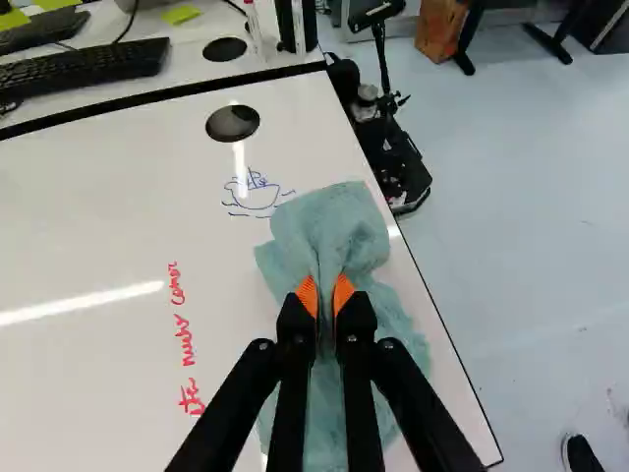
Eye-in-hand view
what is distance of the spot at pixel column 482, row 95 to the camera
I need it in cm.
157.5 cm
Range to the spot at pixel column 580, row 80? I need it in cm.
165.4 cm
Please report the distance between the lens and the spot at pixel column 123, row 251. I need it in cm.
29.5 cm
